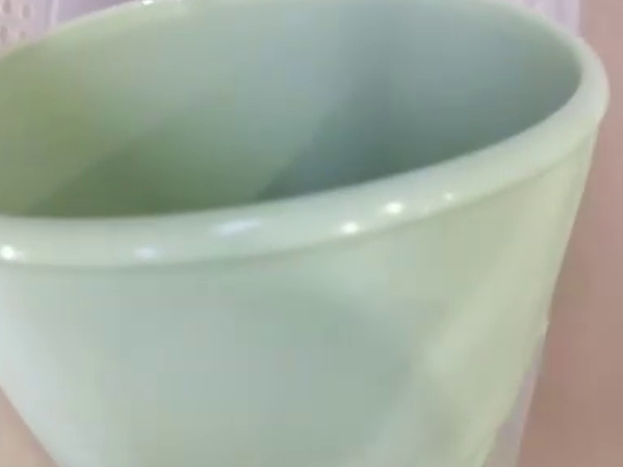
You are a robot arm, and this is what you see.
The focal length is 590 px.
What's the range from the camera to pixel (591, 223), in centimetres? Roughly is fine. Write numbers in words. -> Nineteen centimetres.
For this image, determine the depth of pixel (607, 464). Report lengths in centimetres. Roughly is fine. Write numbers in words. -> Nineteen centimetres.
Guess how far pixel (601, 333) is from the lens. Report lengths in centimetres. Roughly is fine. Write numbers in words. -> Nineteen centimetres.
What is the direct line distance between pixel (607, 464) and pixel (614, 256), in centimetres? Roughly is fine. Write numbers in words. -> Eight centimetres.
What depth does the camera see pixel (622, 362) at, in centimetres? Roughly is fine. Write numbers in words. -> Nineteen centimetres.
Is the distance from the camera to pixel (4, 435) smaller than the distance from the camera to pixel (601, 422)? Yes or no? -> No.
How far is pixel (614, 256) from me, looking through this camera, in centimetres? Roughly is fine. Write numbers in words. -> Eighteen centimetres.
